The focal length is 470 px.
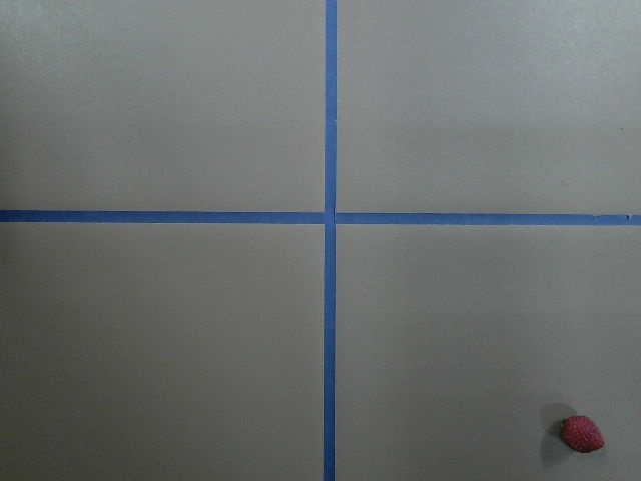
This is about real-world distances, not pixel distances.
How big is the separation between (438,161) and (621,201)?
0.551 feet

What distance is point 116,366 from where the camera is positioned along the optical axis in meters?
0.396

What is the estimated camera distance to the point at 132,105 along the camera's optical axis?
39.4 cm

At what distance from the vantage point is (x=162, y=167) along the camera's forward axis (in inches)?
15.58

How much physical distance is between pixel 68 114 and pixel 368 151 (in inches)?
10.05

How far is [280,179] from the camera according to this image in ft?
1.310

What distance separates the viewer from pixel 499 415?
0.409 meters

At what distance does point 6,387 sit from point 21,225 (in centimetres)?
13.7

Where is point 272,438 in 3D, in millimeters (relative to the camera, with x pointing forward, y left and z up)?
(401, 41, -168)

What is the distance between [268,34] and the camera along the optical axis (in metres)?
0.397

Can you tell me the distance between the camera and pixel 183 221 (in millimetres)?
397

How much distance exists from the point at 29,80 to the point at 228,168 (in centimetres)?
18.2

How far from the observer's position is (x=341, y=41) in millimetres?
400

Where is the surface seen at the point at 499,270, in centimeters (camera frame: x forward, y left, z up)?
(40.8, -15.6, -2.3)

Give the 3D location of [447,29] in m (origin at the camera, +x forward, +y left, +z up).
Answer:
(0.403, -0.109, 0.185)

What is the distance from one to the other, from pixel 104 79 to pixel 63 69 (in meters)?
0.035

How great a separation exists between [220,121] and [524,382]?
348 millimetres

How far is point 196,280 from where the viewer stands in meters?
0.398
